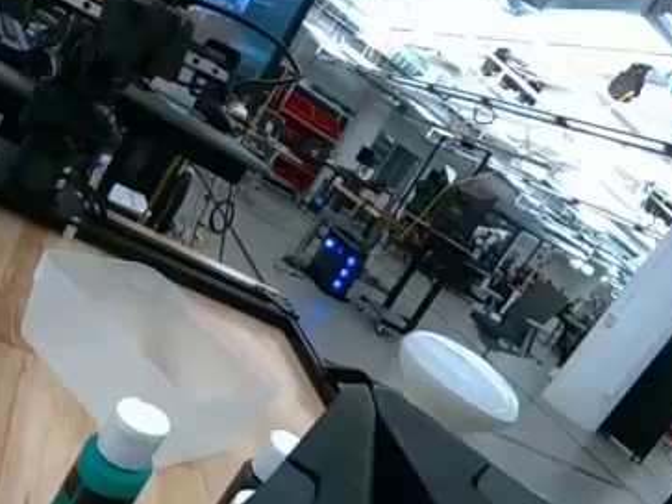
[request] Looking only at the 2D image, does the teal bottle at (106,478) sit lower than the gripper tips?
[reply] Yes
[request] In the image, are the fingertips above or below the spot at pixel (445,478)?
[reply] Above
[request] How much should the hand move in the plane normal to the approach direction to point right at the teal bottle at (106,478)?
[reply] Left: 10.4 cm, then down: 10.8 cm
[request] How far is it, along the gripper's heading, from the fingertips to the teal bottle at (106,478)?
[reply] 12.5 cm
